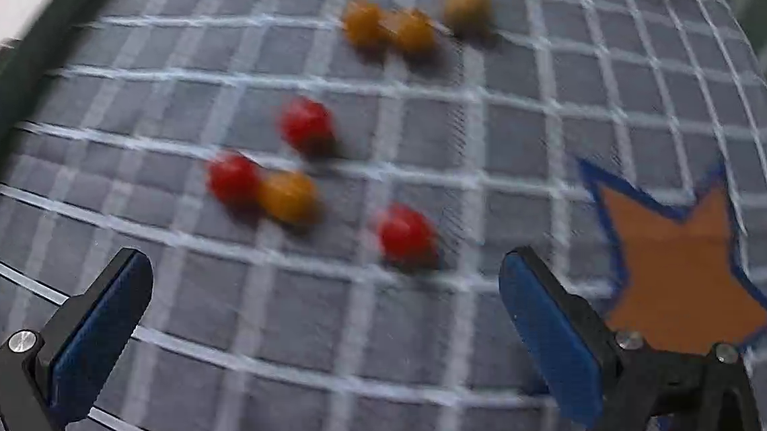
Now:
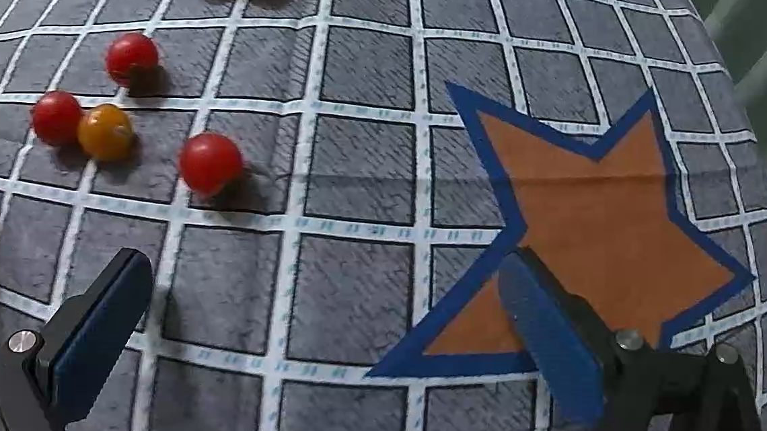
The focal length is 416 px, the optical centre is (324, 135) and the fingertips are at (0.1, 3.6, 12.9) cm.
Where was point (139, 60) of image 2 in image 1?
[318, 128]
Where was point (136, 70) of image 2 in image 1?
[315, 137]
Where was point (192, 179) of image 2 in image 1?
[391, 248]
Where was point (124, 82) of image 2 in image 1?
[300, 146]
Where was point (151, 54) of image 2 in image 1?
[329, 122]
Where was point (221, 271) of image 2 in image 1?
[411, 324]
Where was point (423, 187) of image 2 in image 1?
[562, 250]
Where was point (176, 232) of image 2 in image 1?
[370, 292]
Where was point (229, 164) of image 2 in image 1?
[421, 235]
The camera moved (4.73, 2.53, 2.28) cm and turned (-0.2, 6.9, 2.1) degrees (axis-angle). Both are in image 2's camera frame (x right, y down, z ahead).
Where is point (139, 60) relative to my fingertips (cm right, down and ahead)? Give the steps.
Match in image 1: (318, 128)
Lens distortion: too large to triangulate
Depth by eye ≈ 14.3 cm
Right of the camera ≈ -6.9 cm
Down from the camera ≈ -2.8 cm
From the fingertips = (right, down, depth) - fingertips = (-6.9, -2.8, 14.3) - (0.1, 3.6, 12.9) = (-7.0, -6.4, 1.4) cm
Between the fingers? no
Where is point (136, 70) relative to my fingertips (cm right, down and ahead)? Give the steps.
Match in image 1: (315, 137)
Lens distortion: too large to triangulate
Depth by eye ≈ 14.3 cm
Right of the camera ≈ -7.0 cm
Down from the camera ≈ -2.4 cm
From the fingertips = (right, down, depth) - fingertips = (-7.0, -2.4, 14.3) - (0.1, 3.6, 12.9) = (-7.1, -6.0, 1.4) cm
Between the fingers? no
